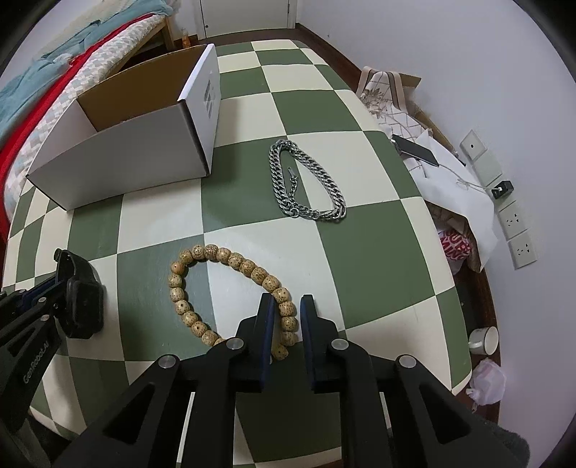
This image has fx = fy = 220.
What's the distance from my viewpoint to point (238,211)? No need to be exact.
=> 6 inches.
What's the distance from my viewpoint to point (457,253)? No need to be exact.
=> 17 inches.
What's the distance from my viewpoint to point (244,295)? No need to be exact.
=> 5 inches.
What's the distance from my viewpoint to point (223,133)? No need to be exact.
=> 7 inches.
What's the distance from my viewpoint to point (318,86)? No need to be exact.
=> 8 inches.
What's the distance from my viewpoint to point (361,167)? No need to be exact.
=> 7 inches.
